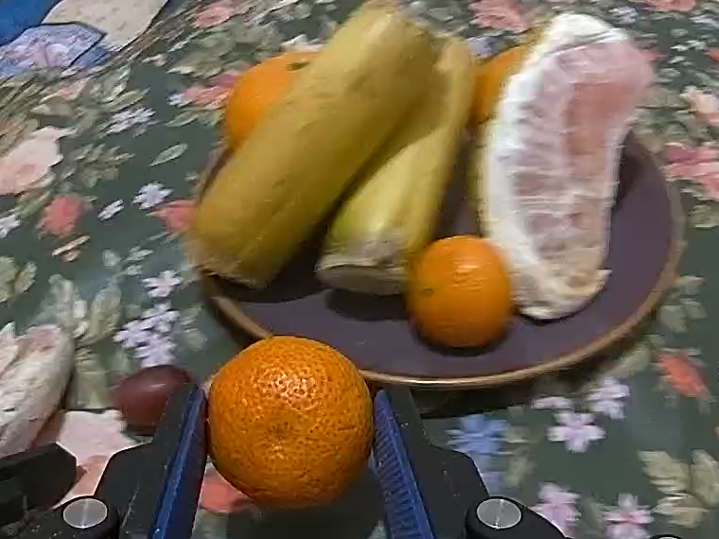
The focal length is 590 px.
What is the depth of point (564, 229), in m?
0.176
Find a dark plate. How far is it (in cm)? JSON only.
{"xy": [633, 317], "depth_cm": 15.8}
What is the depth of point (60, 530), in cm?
7.2
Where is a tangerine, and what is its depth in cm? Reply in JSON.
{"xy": [290, 424], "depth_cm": 10.8}
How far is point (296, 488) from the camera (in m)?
0.108
